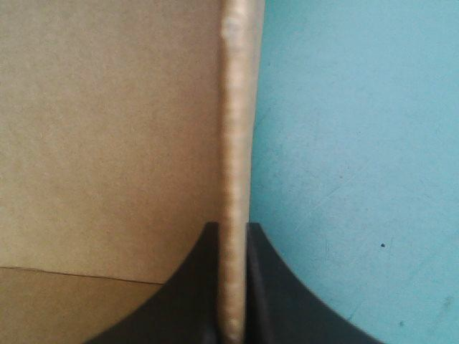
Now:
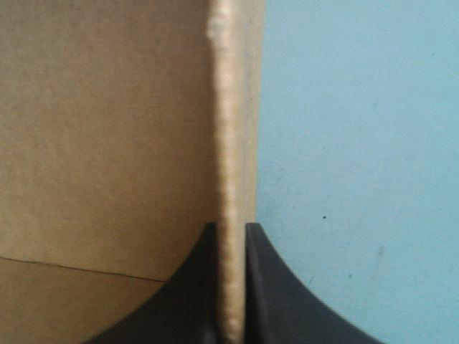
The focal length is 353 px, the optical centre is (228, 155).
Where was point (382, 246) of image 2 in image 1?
[451, 296]
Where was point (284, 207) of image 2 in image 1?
[334, 223]
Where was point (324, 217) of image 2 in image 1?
[383, 245]
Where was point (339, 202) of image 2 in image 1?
[406, 231]
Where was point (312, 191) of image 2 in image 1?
[373, 210]
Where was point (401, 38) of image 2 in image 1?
out of view
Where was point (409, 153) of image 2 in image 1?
out of view
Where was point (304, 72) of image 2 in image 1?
[392, 61]
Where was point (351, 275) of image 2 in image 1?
[402, 322]
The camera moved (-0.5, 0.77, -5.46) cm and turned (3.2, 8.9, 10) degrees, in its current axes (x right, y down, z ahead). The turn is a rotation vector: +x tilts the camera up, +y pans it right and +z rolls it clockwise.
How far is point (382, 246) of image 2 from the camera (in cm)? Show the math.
In image 1: (451, 296)
Lens distortion: small
With the camera's turn undone = (451, 296) rotated by (-3.2, -8.9, -10) degrees = (405, 272)
Parallax in y = 272 - 246 = 26 px
Pixels from centre = 272 - 155 = 117 px
Depth = (focal length × move down - pixels from centre × move ahead) / parallax = (353 × 0.77 - 117 × (-5.46)) / 26 = (271.81 - (-638.82)) / 26 = 910.63 / 26 = 35.0 cm
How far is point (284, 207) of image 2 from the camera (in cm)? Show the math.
In image 1: (334, 223)
Lens distortion: small
With the camera's turn undone = (334, 223) rotated by (-3.2, -8.9, -10) degrees = (289, 226)
Parallax in y = 226 - 207 = 19 px
Pixels from centre = 226 - 155 = 71 px
Depth = (focal length × move down - pixels from centre × move ahead) / parallax = (353 × 0.77 - 71 × (-5.46)) / 19 = (271.81 - (-387.66)) / 19 = 659.47 / 19 = 34.7 cm
